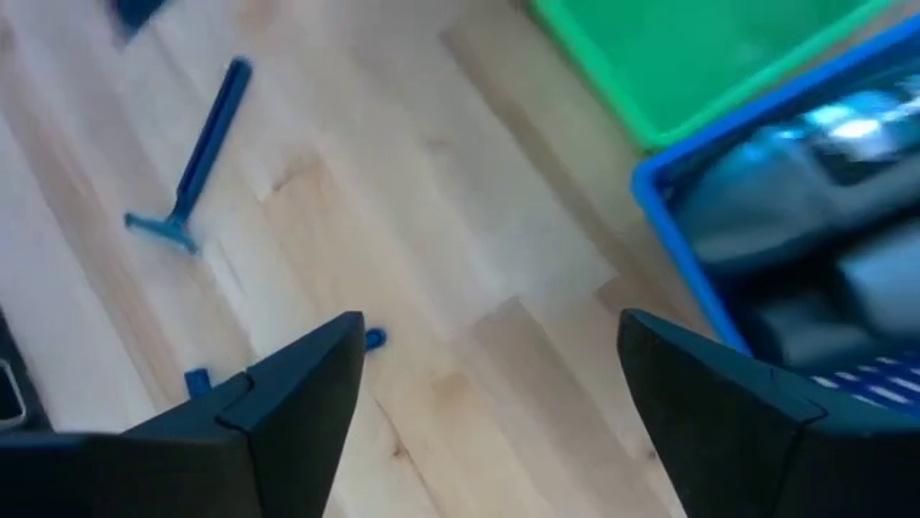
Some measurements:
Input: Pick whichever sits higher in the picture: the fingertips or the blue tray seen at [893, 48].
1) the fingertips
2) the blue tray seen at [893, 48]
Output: 2)
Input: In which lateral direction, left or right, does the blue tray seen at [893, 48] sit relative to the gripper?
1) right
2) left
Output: 1)
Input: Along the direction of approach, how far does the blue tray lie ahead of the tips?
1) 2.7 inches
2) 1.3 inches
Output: 1)
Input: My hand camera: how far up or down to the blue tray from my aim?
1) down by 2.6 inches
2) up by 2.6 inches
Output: 2)
